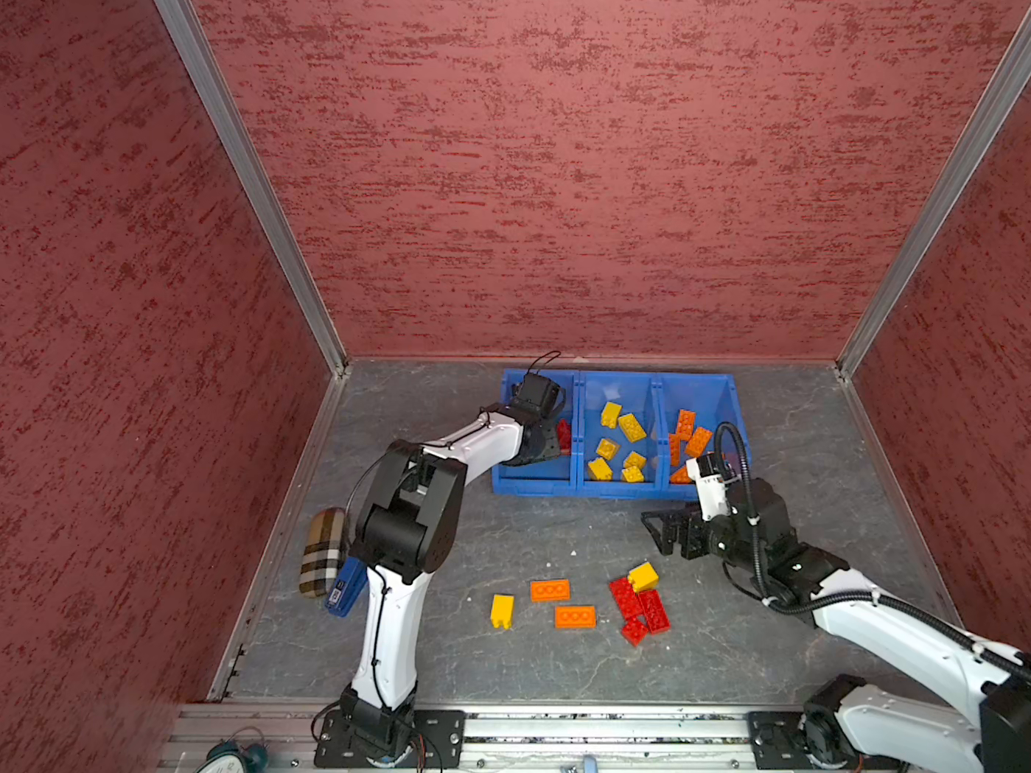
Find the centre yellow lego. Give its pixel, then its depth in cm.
(643, 577), 89.2 cm
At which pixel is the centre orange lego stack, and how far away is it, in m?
(564, 617), 0.868 m
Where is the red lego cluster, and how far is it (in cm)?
(642, 611), 86.4 cm
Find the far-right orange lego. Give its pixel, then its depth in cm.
(687, 418), 112.0 cm
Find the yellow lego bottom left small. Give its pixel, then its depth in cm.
(502, 608), 85.9 cm
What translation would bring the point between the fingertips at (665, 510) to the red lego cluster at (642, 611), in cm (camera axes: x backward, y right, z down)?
-1.2, -3.5, 16.7
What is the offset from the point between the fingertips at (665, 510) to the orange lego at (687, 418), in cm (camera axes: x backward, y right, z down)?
-26.7, 9.4, -14.4
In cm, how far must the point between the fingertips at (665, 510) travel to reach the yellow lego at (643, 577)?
12.9
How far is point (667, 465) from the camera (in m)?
0.950
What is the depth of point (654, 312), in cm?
115.6
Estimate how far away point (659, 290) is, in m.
1.111
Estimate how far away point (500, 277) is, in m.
1.089
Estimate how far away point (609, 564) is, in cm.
92.9
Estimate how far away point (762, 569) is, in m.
0.639
